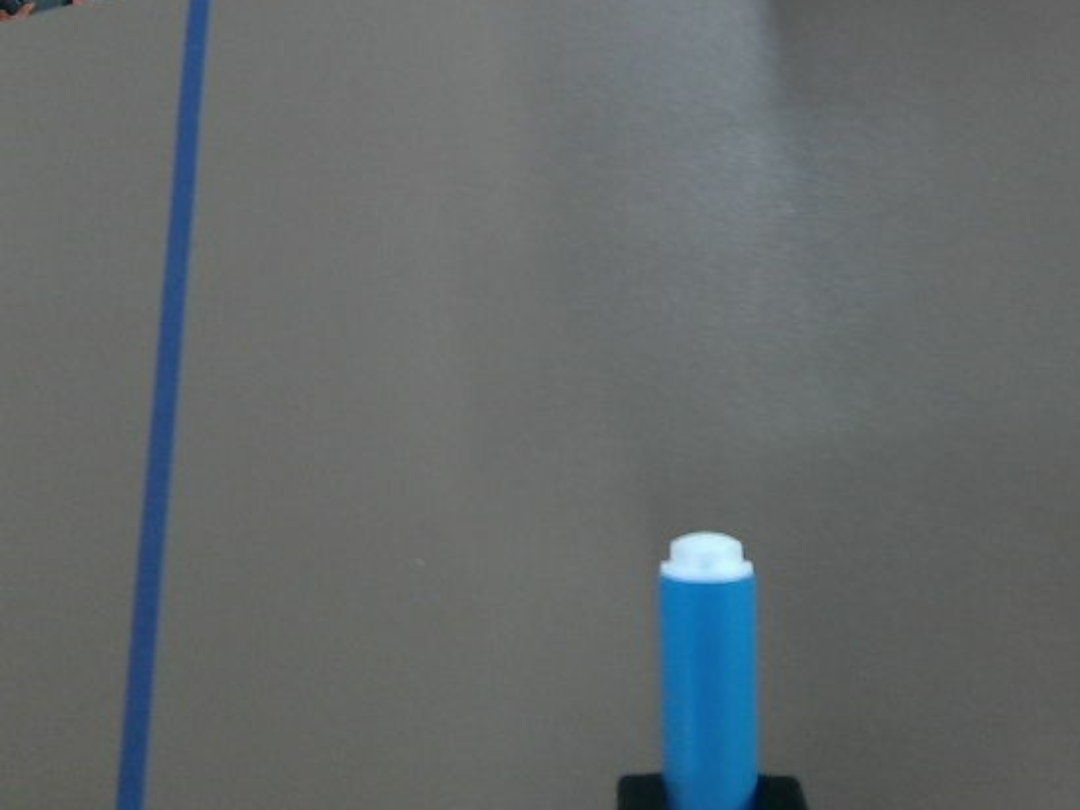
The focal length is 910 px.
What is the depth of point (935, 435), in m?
0.29
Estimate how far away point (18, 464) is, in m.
0.36
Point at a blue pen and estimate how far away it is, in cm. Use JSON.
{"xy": [705, 575], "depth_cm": 14.0}
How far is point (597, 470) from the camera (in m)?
0.32
